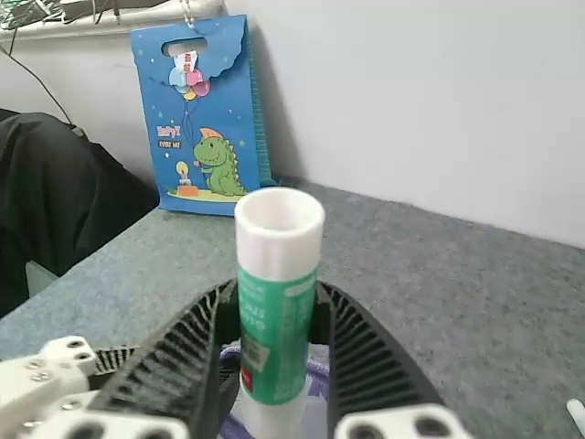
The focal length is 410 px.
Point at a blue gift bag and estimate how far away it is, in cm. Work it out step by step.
Position in the image: (208, 110)
Edge pixels: (188, 20), (223, 215)
Size in pixels = sqrt((223 - 188)^2 + (215 - 20)^2) = 198 px
Physical size: about 26.8 cm
Depth = focal length * physical size / size in pixels = 410 * 26.8 / 198 = 55.5 cm
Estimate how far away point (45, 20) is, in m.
0.823
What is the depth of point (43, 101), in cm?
103.1
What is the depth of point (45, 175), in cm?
70.3
